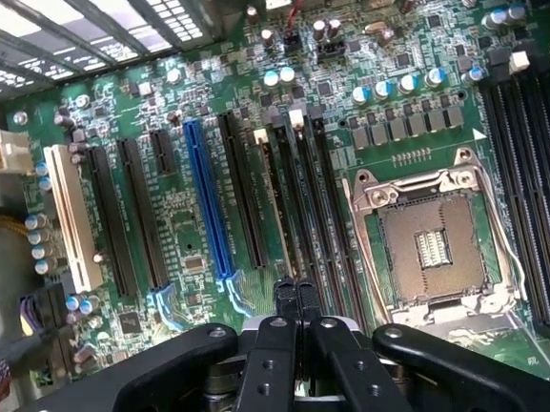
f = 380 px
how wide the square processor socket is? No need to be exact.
0.05 m.
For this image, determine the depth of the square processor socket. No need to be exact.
0.21 m.
